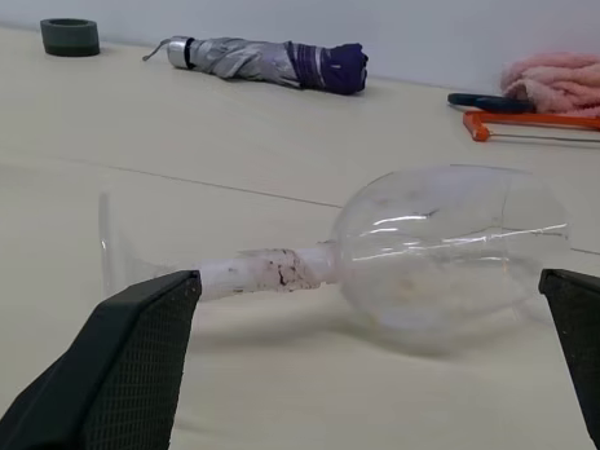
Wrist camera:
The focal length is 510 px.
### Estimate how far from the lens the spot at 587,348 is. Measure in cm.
Looks like 8.5 centimeters.

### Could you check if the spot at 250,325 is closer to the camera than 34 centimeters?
yes

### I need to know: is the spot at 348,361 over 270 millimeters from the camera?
no

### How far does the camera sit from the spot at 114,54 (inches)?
26.4 inches, roughly.

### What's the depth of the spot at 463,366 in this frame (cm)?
About 19.5 centimeters.

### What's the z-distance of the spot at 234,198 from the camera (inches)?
The depth is 12.7 inches.

